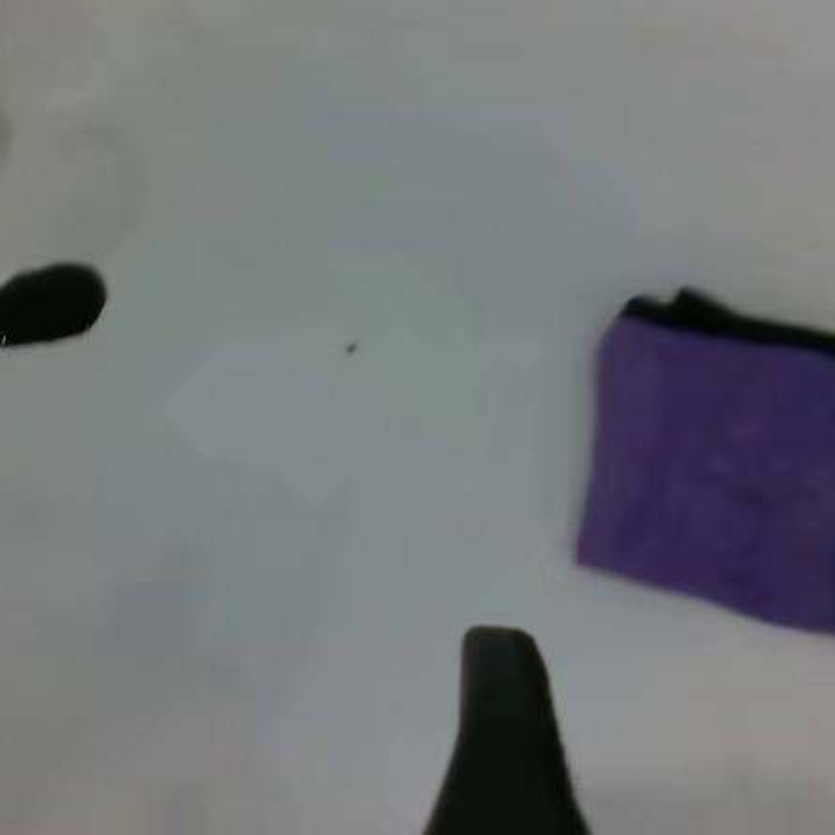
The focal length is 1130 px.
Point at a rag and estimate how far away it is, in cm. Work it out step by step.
Pixel: (733, 489)
Endpoints: (728, 607), (766, 321)
Size in pixels = √((766 − 728)² + (607 − 321)²) = 289 px
Physical size ≈ 11.8 cm
Depth = focal length × physical size / size in pixels = 1130 × 11.8 / 289 = 46.1 cm
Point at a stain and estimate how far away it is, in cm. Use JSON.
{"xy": [30, 306], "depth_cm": 53.0}
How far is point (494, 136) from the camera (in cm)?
52.2
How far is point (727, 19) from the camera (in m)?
0.525
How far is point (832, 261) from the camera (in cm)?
47.5
